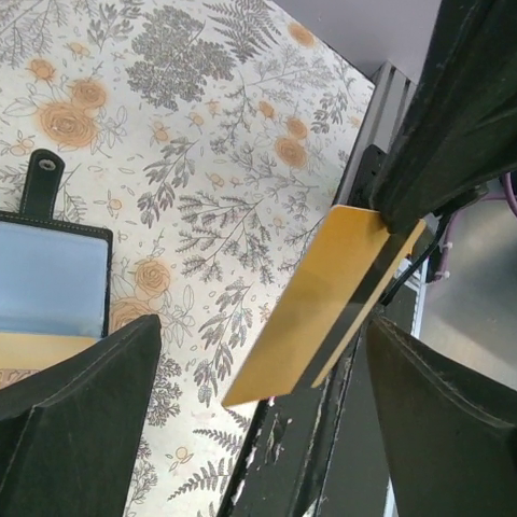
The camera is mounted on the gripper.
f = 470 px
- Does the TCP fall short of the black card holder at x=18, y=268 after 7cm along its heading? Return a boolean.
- True
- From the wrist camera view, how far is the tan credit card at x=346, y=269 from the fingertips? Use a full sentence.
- Distance from the claw tips to the tan credit card at x=346, y=269 is estimated at 3cm.
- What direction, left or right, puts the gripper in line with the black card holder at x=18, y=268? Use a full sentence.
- To grasp the black card holder at x=18, y=268, the jaws have to slide left.
